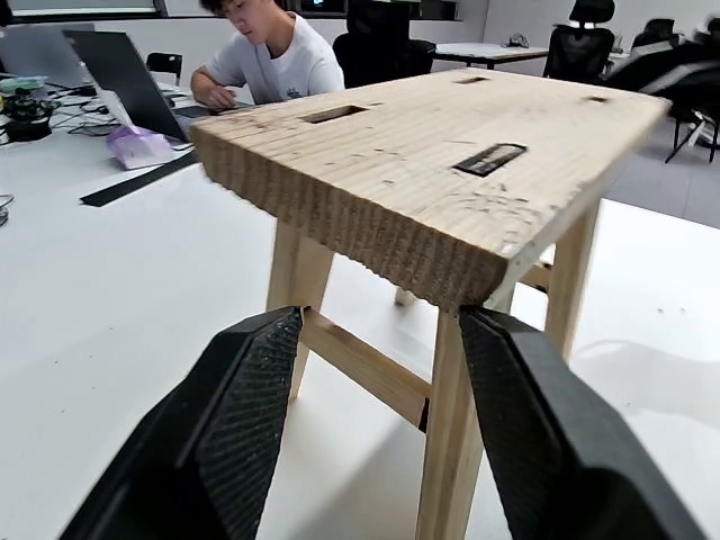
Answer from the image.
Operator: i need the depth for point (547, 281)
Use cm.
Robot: 23.9 centimeters or so.
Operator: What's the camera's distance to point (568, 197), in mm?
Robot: Close to 108 millimeters.
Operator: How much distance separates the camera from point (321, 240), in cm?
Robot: 11.9 centimeters from the camera.
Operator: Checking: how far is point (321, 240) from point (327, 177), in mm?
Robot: Roughly 21 millimeters.
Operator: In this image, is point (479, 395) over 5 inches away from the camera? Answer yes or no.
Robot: no
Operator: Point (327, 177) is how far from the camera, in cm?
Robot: It's 11.1 centimeters away.
